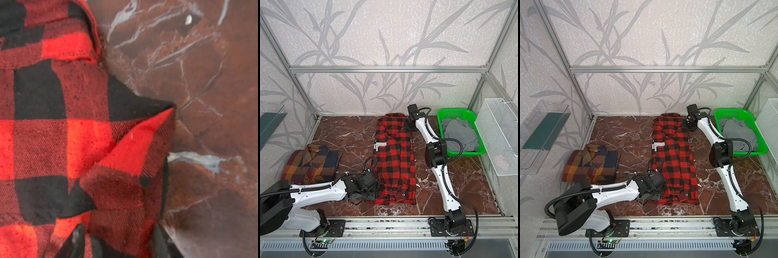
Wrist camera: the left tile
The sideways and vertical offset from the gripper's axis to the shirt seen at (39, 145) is 2.1 inches to the left and 1.4 inches up.
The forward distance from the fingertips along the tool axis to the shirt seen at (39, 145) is 1.4 inches.
